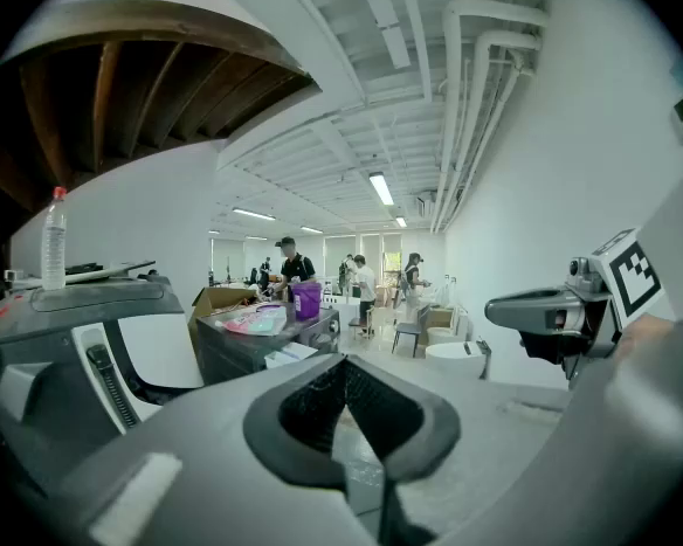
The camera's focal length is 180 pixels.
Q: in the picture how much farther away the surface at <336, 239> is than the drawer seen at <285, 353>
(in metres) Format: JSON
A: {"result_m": 4.34}
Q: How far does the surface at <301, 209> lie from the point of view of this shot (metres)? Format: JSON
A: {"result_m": 4.15}
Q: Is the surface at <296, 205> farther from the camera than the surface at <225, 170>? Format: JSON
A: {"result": true}
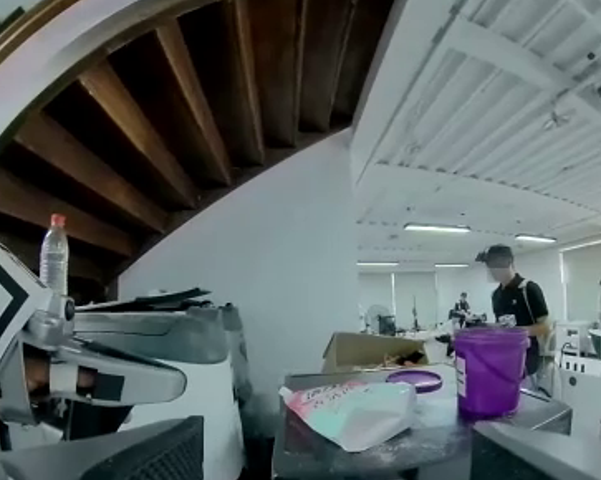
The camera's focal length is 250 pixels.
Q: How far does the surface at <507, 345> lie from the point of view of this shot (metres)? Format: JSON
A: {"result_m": 0.33}
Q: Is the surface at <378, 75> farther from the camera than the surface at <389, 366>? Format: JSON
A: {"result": true}
